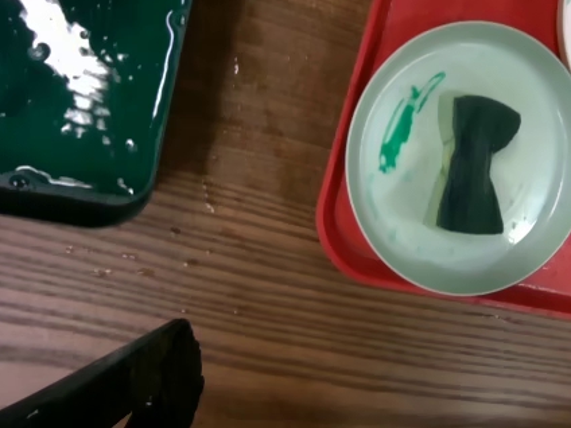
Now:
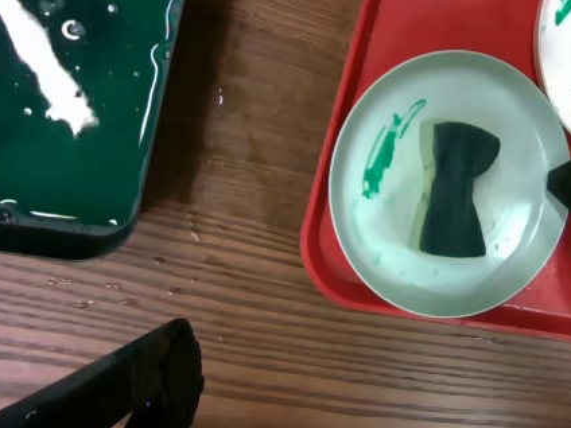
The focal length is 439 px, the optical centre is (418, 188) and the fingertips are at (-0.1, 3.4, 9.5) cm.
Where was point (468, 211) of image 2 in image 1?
[486, 188]
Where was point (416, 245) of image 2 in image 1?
[433, 221]
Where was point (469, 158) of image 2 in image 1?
[488, 133]
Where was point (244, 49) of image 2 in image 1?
[260, 17]
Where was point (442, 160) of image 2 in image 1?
[461, 136]
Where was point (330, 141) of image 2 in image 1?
[348, 114]
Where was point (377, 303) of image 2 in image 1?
[392, 279]
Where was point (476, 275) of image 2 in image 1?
[492, 253]
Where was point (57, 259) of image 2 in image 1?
[74, 227]
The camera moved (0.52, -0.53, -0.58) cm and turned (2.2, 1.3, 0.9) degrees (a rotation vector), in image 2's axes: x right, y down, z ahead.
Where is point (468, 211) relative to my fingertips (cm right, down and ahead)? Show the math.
Same point in image 1: (486, 188)
Lens distortion: small
With the camera's turn undone = (486, 188) rotated by (-2.2, -1.3, -0.9) degrees = (476, 204)
Parallax in x = 476 − 468 = 8 px, too small to triangulate
Depth by eye ≈ 29.7 cm
Right of the camera = (x − centre x) × depth ÷ focal length = (468 − 418) × 29.7 ÷ 439 = 3.4 cm
Down from the camera = (y − centre y) × depth ÷ focal length = (211 − 188) × 29.7 ÷ 439 = 1.6 cm
From the fingertips = (right, down, depth) − fingertips = (3.4, 1.6, 29.7) − (-0.1, 3.4, 9.5) = (3.5, -1.8, 20.2) cm
If I closed now, would that point be between the fingertips? no
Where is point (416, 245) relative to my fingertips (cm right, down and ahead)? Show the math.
Same point in image 1: (433, 221)
Lens distortion: small
With the camera's turn undone = (433, 221) rotated by (-2.2, -1.3, -0.9) degrees = (424, 238)
Parallax in x = 424 − 416 = 8 px, too small to triangulate
Depth by eye ≈ 31.2 cm
Right of the camera = (x − centre x) × depth ÷ focal length = (416 − 418) × 31.2 ÷ 439 = -0.1 cm
Down from the camera = (y − centre y) × depth ÷ focal length = (245 − 188) × 31.2 ÷ 439 = 4.1 cm
From the fingertips = (right, down, depth) − fingertips = (-0.1, 4.1, 31.2) − (-0.1, 3.4, 9.5) = (0.0, 0.7, 21.7) cm
If I closed now, would that point be between the fingertips? no
